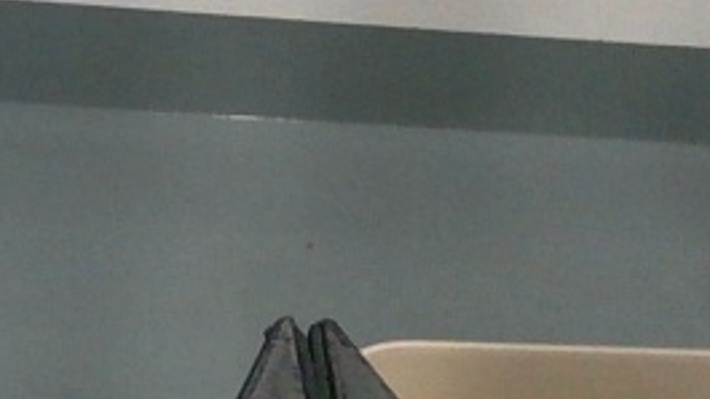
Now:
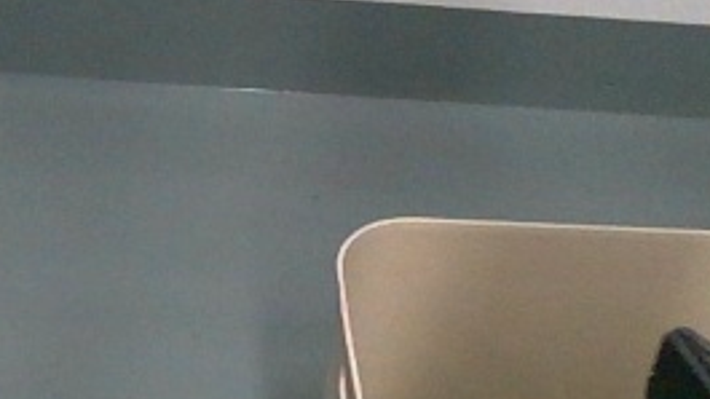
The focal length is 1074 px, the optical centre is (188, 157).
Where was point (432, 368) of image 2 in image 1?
out of view
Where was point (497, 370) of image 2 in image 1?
out of view
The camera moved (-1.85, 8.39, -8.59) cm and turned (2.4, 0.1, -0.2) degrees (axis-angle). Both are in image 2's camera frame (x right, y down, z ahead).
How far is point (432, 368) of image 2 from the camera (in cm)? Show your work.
In image 1: out of view, so can't triangulate
Depth ≈ 71.2 cm
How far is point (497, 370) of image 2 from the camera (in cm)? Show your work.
In image 1: out of view, so can't triangulate
Depth ≈ 71.5 cm
